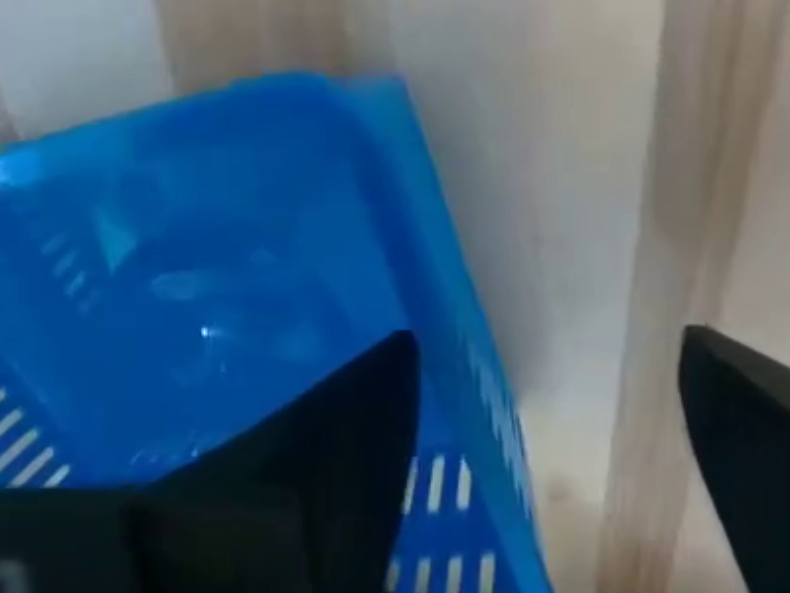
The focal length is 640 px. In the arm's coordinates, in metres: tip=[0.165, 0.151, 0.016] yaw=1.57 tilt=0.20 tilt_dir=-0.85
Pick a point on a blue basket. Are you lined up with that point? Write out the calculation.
Blue basket: pixel (95, 269)
Going straight down, the gripper lands at: (564, 257)
Offset right in the picture ≈ -0.109 m
Offset up in the picture ≈ -0.008 m
Picture right, in the arm's axes = (cos(yaw), sin(yaw)) = (cos(1.57), sin(1.57)) = (0.001, 1.000)
Picture up, in the arm's axes = (-sin(yaw), cos(yaw)) = (-1.000, 0.001)
Move = offset right × picture right + offset up × picture up = -0.109 × (0.001, 1.000) + (-0.008) × (-1.000, 0.001) = (0.008, -0.109) m
New position = tip + move = (0.165, 0.151) + (0.008, -0.109) = (0.173, 0.042) m
Length of the move = √(0.008² + (-0.109)²) = 0.109 m
Lined up (within 0.02 m)? 0.109 ≥ 0.02, so no
